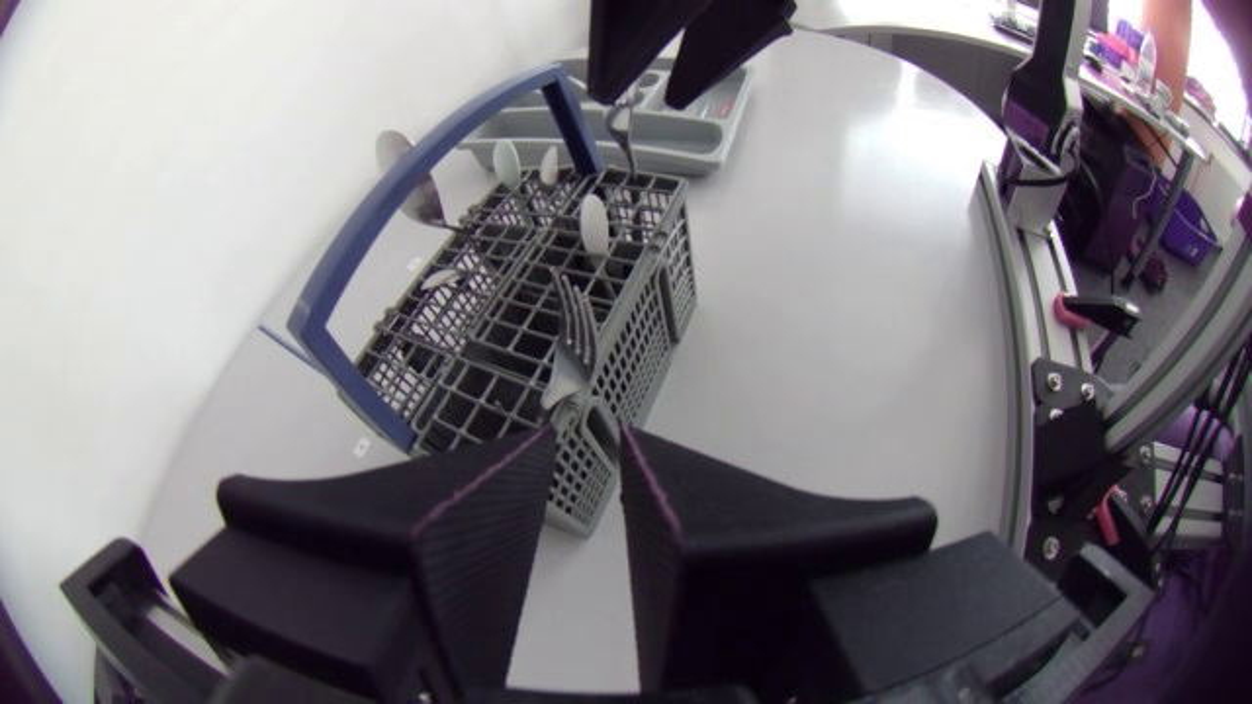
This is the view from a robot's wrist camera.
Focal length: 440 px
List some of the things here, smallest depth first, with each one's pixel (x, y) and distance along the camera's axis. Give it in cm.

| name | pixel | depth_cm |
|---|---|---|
| metal spoon | [392, 147] | 18.2 |
| gray cutlery basket | [464, 356] | 22.1 |
| gray cutlery tray | [695, 139] | 49.6 |

